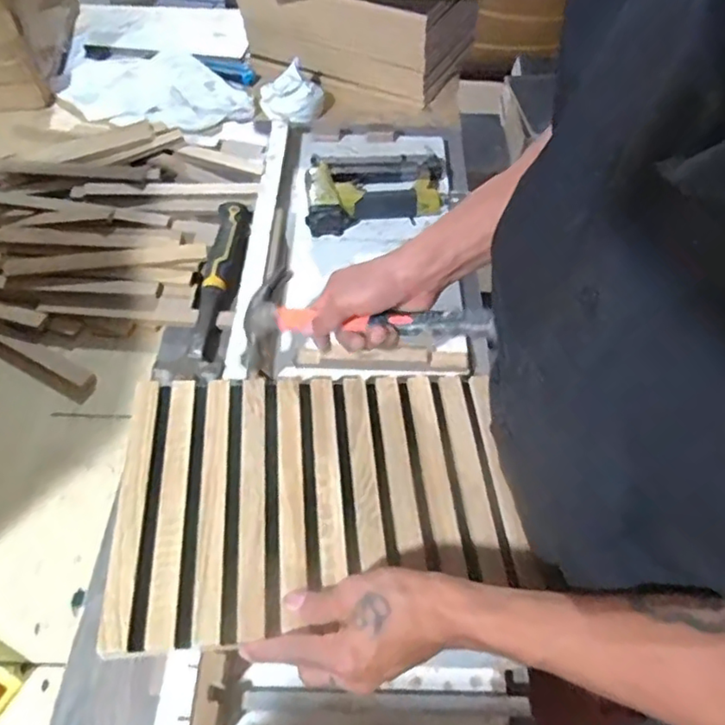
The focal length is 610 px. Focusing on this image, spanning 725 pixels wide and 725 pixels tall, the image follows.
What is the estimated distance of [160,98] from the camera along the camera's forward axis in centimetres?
96.1

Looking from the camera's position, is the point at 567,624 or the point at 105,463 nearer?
the point at 567,624

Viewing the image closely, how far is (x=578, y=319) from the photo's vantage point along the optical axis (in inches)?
12.02

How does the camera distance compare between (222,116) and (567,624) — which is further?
(222,116)

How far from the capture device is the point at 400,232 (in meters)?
0.790

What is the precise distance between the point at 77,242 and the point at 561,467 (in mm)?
615

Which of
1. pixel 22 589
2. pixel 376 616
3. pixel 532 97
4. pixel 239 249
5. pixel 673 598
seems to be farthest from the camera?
pixel 532 97

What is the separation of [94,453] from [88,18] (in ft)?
3.022

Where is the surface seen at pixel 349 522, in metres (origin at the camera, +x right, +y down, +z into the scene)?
(-0.010, 0.132, 0.507)

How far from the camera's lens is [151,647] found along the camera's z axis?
1.406 feet

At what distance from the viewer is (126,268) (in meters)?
0.713

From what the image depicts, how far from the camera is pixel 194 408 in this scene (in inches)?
21.81

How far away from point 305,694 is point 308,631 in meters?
0.061

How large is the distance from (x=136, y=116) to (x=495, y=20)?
71.44 inches

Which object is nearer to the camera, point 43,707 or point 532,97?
point 43,707

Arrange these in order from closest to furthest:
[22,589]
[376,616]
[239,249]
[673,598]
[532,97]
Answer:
[673,598] → [376,616] → [22,589] → [239,249] → [532,97]

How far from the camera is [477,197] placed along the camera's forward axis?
1.668ft

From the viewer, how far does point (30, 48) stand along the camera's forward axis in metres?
0.923

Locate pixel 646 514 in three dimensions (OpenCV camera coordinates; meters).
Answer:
(0.149, 0.080, 0.321)

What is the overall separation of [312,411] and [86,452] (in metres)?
0.236

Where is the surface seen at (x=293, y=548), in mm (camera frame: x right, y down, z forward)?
(-55, 148, 488)

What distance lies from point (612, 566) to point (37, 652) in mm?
450

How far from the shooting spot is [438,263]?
0.515 metres
